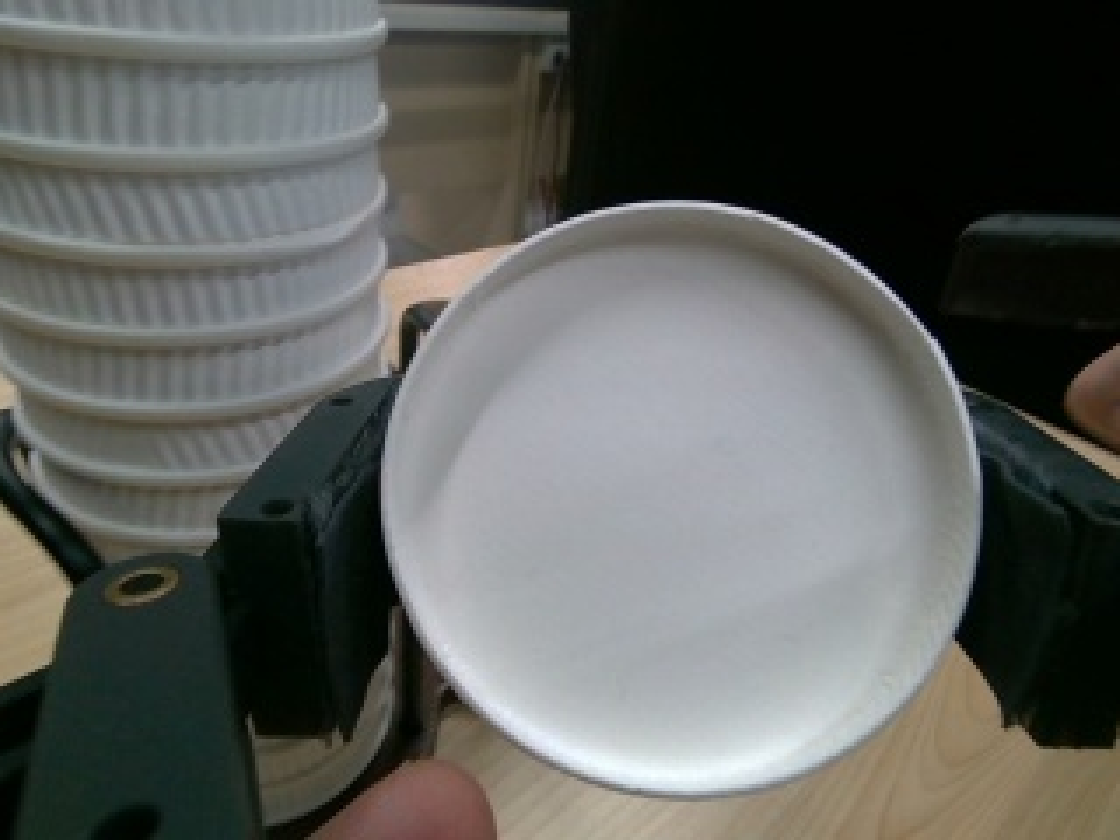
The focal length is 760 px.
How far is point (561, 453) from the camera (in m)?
0.088
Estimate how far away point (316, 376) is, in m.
0.151
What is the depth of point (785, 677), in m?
0.082
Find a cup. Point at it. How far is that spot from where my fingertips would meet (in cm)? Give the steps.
Where the fingertips would meet: pixel (642, 463), depth ≈ 11.2 cm
Cup: pixel (680, 491), depth ≈ 8.7 cm
Ahead = object depth − fingertip depth = 8.7 − 11.2 = -2.5 cm
Right of the fingertips ≈ 0.2 cm
Down from the fingertips ≈ 0.2 cm
Total distance = √(ahead² + right² + down²) = √((-2.5)² + 0.2² + 0.2²) = 2.5 cm
